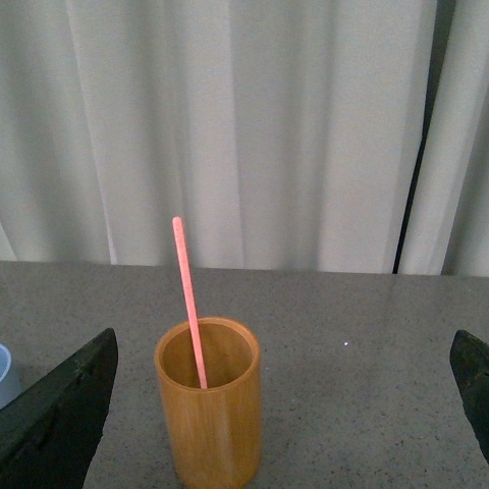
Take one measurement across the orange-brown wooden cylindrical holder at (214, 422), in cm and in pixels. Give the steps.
Actual size ≈ 7.3 cm
Edges: (163, 404), (260, 401)
Size in pixels = √((260 - 163)² + (404 - 401)²) = 97 px
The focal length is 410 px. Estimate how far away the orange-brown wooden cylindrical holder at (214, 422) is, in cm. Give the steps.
Depth = focal length × actual size / size in pixels = 410 × 7.3 / 97 = 30.9 cm
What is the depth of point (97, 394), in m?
0.087
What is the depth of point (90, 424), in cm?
8.5
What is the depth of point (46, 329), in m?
0.535
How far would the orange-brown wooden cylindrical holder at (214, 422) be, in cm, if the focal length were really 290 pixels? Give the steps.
Depth = focal length × actual size / size in pixels = 290 × 7.3 / 97 = 21.8 cm
